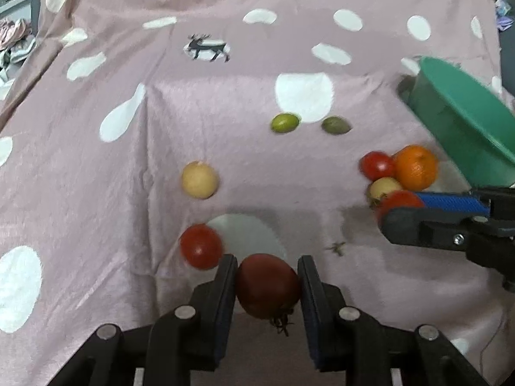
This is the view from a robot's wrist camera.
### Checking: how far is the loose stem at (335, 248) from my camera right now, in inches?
approximately 7.3 in

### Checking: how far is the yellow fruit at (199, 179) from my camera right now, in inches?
approximately 7.2 in

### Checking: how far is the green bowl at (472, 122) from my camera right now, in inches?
approximately 7.4 in

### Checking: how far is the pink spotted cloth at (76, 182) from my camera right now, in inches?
approximately 7.2 in

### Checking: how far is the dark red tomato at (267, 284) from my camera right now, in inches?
approximately 4.1 in

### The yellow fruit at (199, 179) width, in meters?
approximately 0.029 m

